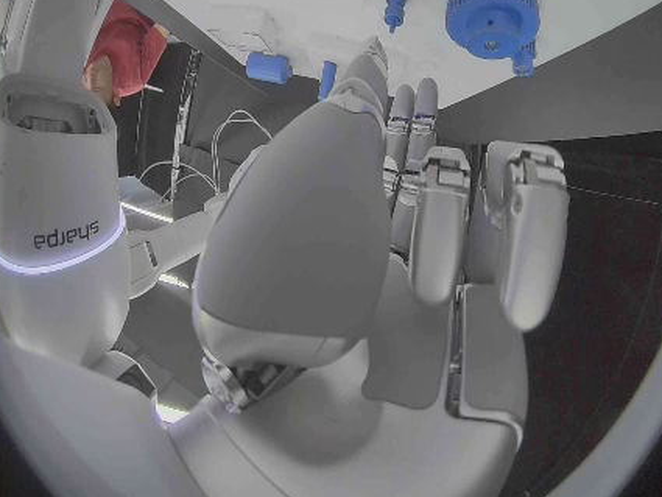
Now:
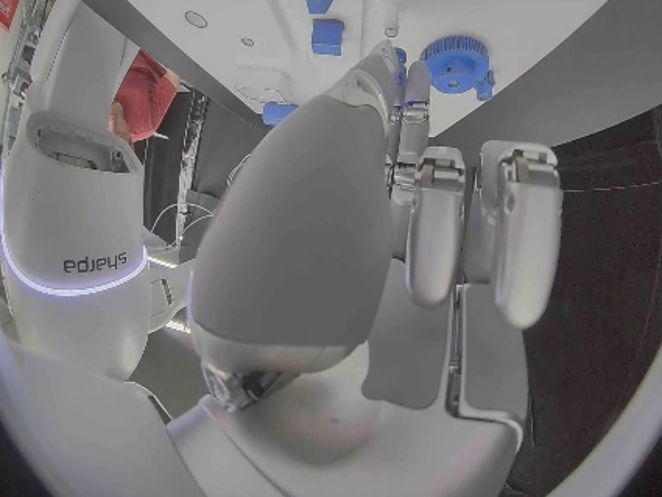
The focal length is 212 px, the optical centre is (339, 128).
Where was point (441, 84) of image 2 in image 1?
[475, 44]
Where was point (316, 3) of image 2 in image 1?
out of view
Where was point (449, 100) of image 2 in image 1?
[471, 67]
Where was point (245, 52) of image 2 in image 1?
out of view
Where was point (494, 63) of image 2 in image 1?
[541, 28]
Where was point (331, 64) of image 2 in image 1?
[325, 0]
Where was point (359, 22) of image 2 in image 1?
out of view
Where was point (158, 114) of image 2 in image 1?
[147, 67]
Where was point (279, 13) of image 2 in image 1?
out of view
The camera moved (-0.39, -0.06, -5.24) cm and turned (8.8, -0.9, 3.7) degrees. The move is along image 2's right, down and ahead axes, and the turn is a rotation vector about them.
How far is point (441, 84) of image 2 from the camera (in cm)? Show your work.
In image 1: (475, 44)
Lens distortion: too large to triangulate
Estimated depth ≈ 16.9 cm
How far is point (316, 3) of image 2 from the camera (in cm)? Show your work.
In image 1: out of view, so can't triangulate
Estimated depth ≈ 10.7 cm
